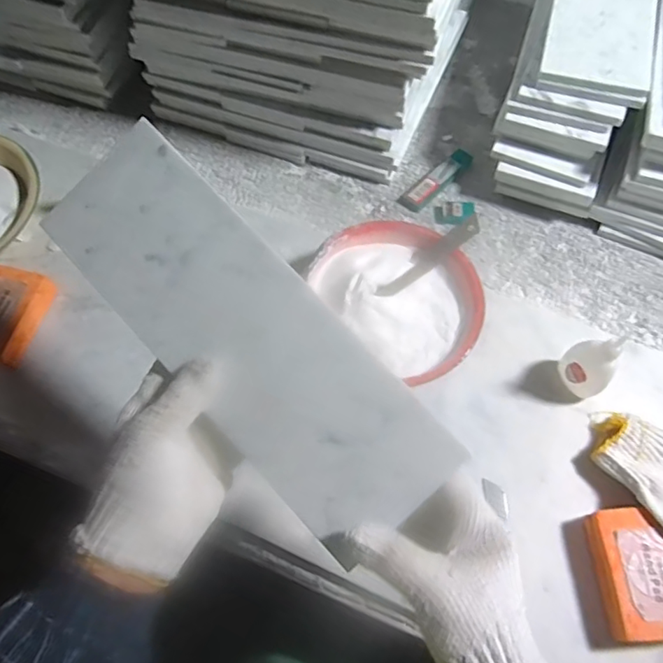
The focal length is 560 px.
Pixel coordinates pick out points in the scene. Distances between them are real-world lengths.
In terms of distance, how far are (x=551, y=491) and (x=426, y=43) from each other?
1.335 ft

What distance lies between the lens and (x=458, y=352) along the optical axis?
1.613ft

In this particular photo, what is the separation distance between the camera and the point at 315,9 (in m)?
0.51

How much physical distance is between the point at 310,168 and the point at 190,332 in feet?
1.19

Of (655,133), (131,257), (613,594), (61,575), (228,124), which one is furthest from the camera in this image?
(228,124)

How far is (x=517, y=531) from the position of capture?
0.48 m

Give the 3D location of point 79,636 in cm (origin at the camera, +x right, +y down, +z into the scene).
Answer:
(-13.4, 16.2, 30.0)

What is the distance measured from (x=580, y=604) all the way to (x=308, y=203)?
46.6 centimetres

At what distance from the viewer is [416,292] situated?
0.53m

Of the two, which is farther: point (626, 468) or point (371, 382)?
point (626, 468)

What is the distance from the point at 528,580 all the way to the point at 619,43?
513 mm

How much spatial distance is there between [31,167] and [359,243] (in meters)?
0.36

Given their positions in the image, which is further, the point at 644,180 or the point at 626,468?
the point at 644,180

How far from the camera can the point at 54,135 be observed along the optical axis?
694mm

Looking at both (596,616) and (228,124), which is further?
(228,124)

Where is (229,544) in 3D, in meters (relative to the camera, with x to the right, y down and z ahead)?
(-0.087, 0.181, 0.479)

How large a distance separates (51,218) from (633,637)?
1.671ft

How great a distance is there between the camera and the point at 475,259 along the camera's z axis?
601mm

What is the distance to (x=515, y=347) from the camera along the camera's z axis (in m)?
0.53

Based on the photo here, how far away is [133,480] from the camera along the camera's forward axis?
31.6 cm

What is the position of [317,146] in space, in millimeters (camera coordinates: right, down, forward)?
(-16, -210, 637)

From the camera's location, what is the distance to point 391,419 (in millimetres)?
335

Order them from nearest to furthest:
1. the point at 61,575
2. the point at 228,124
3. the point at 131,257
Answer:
1. the point at 61,575
2. the point at 131,257
3. the point at 228,124
